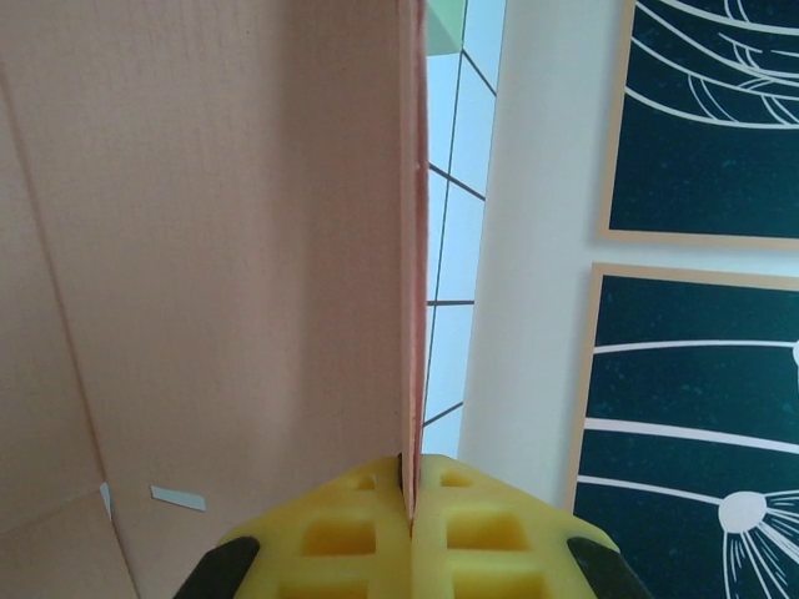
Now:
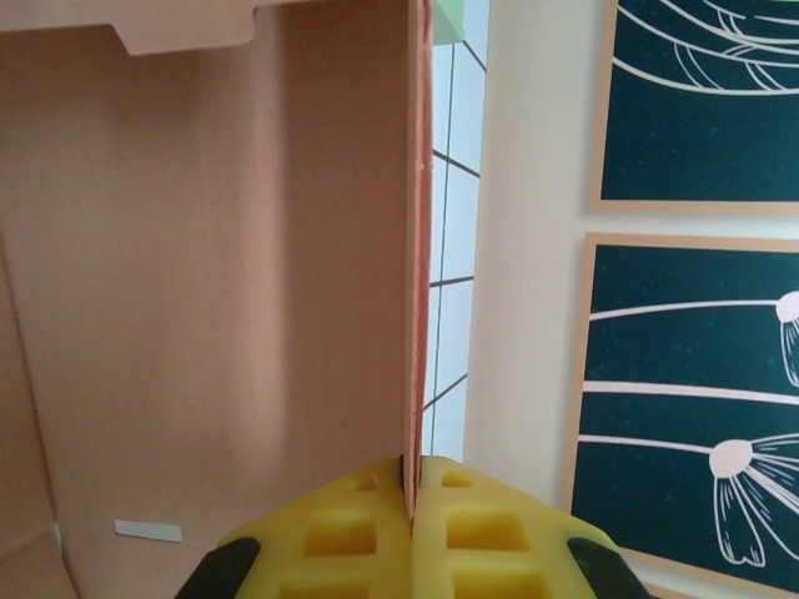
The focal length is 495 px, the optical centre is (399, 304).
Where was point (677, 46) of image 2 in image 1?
[691, 78]
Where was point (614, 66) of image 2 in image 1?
[627, 96]
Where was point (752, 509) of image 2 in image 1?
[765, 570]
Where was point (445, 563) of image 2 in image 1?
on the gripper
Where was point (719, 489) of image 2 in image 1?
[729, 545]
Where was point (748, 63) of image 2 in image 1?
[764, 96]
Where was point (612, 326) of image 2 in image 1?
[617, 361]
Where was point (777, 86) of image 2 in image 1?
[794, 120]
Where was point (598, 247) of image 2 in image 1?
[605, 278]
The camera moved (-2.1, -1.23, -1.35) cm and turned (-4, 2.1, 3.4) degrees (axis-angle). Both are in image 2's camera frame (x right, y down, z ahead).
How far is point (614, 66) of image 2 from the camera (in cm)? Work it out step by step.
Same point in image 1: (627, 96)
Lens distortion: small
With the camera's turn undone = (627, 96) rotated by (4, -2.1, -3.4) degrees = (599, 45)
Disparity in y = 45 − 66 = -21 px
Pixels from centre = 45 − 304 = -259 px
Depth = (focal length × move down − pixels from centre × move ahead) ÷ disparity = (495 × (-1.23) − (-259) × (-1.35)) ÷ (-21) = (-608.85 − 349.65) ÷ (-21) = -958.5 ÷ (-21) = 45.6 cm
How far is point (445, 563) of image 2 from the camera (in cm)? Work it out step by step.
Same point in image 1: it moves with the camera, so can't triangulate
Depth ≈ 5.7 cm
